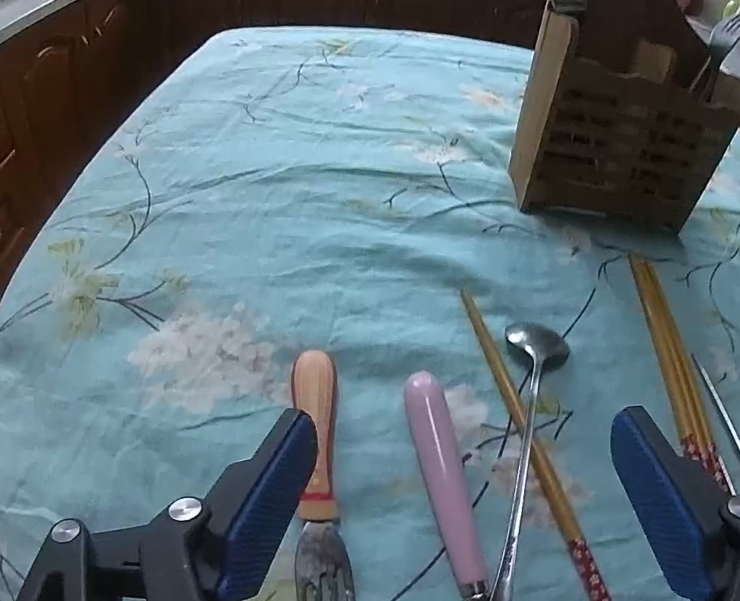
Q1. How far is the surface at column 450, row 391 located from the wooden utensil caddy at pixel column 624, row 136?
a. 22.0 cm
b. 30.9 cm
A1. a

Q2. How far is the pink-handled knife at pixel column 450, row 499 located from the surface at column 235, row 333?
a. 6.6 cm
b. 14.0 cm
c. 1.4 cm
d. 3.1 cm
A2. b

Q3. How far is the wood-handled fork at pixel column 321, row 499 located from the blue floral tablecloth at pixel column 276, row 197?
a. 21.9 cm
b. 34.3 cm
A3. a

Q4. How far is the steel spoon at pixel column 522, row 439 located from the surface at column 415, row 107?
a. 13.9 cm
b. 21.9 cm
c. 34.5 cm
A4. c

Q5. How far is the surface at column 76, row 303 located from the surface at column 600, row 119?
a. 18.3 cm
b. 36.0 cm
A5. b

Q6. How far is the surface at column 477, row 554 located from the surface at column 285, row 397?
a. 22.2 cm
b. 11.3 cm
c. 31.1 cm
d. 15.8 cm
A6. b

